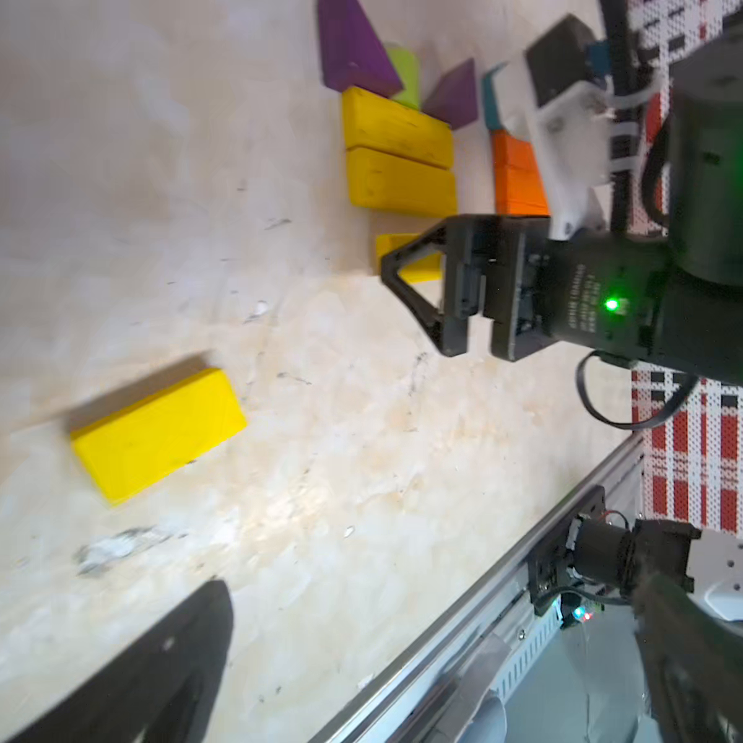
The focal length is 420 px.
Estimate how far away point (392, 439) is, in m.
0.293
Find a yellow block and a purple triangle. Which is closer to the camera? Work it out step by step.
Yellow block: at (152, 437), depth ~ 17.5 cm
Purple triangle: at (354, 60), depth ~ 22.9 cm
Comparison: 17.5 < 22.9
Closer to the camera: yellow block
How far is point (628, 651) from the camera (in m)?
0.701
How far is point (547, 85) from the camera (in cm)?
20.3
